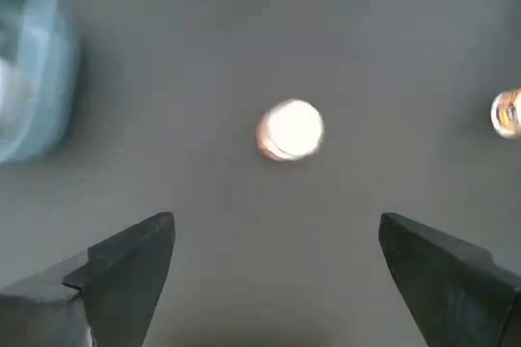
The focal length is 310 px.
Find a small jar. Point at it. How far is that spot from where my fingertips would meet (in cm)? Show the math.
Where the fingertips would meet: pixel (278, 231), depth ≈ 11.0 cm
Small jar: pixel (290, 130), depth ≈ 21.7 cm
Ahead = object depth - fingertip depth = 21.7 - 11.0 = 10.7 cm
Right of the fingertips ≈ 1.8 cm
Down from the fingertips ≈ -5.1 cm
Total distance = sqrt(ahead^2 + right^2 + down^2) = sqrt(10.7^2 + 1.8^2 + (-5.1)^2) = 12.0 cm
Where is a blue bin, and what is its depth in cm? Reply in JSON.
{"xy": [6, 96], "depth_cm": 18.7}
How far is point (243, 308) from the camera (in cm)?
26.6
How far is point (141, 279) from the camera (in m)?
0.08
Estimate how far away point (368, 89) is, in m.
0.29
